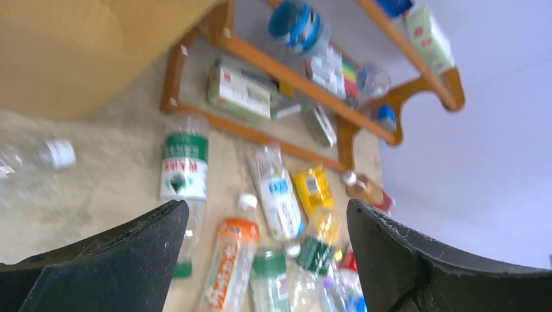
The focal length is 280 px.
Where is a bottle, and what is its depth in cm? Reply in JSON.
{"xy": [183, 186], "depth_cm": 36.6}
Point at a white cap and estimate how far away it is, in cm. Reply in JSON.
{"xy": [349, 175], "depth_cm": 70.5}
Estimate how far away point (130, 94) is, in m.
0.403
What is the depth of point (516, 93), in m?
0.735
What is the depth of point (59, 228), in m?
0.314
